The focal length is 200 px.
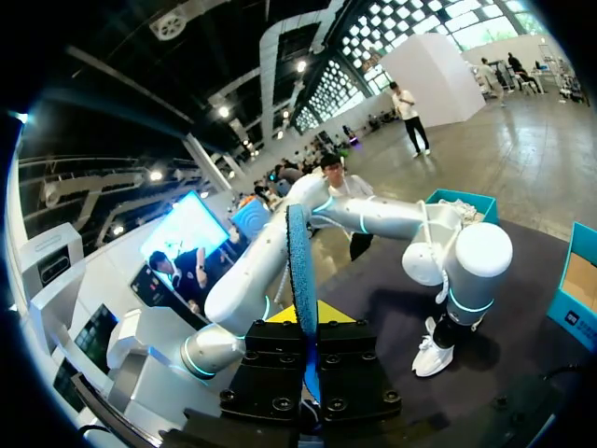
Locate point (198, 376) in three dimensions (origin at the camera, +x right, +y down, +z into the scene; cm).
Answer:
(-29.3, 37.9, 33.5)

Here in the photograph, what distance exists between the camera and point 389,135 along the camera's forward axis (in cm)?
629.3

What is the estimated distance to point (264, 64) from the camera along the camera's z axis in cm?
404.4

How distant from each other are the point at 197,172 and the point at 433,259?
24.256 feet

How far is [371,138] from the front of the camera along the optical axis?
6934mm

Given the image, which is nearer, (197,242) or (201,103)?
(197,242)

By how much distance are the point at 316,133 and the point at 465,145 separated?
539.5cm

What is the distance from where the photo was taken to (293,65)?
480.3 centimetres

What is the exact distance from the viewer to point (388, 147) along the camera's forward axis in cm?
543.5

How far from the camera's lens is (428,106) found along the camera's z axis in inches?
169.52

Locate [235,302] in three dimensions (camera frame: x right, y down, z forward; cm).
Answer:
(-15.1, 14.5, 34.9)

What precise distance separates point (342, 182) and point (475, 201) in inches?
54.51

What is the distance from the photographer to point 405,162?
12.762 feet

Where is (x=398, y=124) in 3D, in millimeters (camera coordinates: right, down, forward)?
(3400, -4097, 6353)

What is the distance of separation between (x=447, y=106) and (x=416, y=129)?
86.31 inches

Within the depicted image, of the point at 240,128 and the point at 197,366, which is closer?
the point at 197,366

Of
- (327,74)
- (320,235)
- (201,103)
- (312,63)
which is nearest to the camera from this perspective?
(320,235)

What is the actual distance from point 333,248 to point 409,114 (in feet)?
10.437

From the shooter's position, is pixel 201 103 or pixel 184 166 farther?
pixel 184 166

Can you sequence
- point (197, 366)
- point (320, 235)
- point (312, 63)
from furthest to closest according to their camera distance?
point (312, 63), point (320, 235), point (197, 366)

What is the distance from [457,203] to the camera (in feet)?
2.402

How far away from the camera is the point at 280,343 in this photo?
0.254 ft

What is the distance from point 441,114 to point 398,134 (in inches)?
72.99
